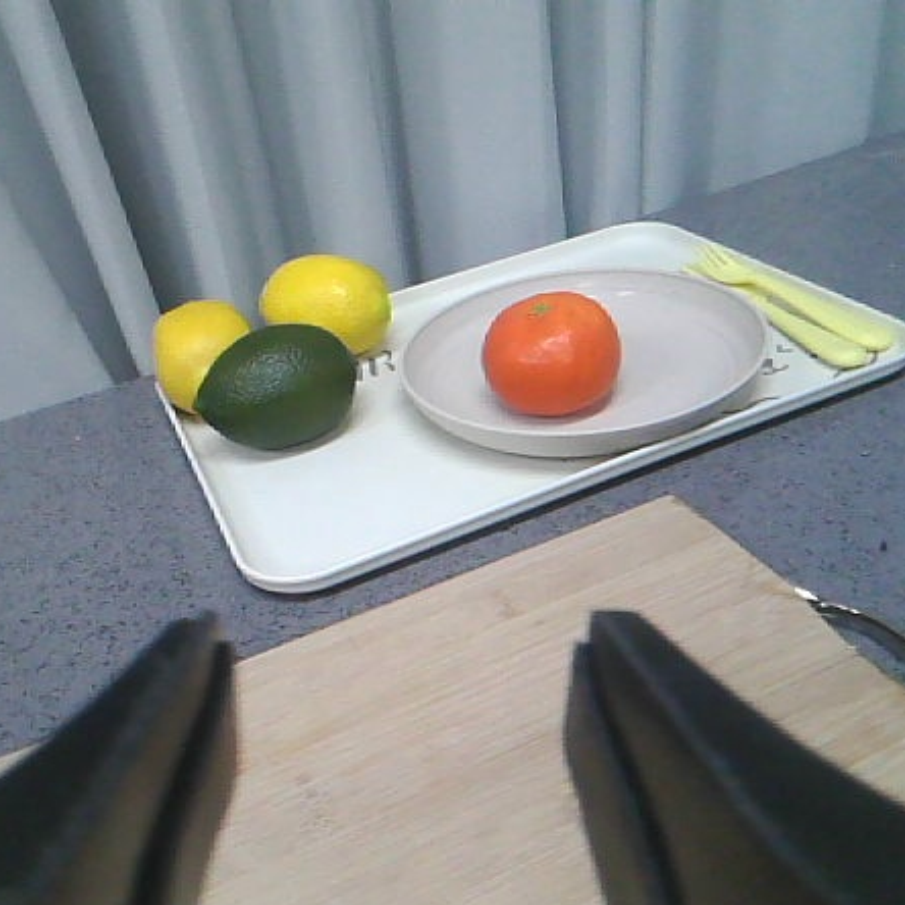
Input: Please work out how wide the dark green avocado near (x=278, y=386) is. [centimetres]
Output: Somewhere near 7.7 centimetres.
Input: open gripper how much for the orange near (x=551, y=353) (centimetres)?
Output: Around 6.9 centimetres across.
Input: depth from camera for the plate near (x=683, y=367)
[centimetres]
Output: About 55.7 centimetres from the camera.
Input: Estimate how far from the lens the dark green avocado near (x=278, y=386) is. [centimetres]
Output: Approximately 50.9 centimetres.
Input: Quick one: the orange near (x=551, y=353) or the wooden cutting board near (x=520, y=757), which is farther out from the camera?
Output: The orange, by depth.
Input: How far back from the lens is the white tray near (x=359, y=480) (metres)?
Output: It's about 0.510 metres away.
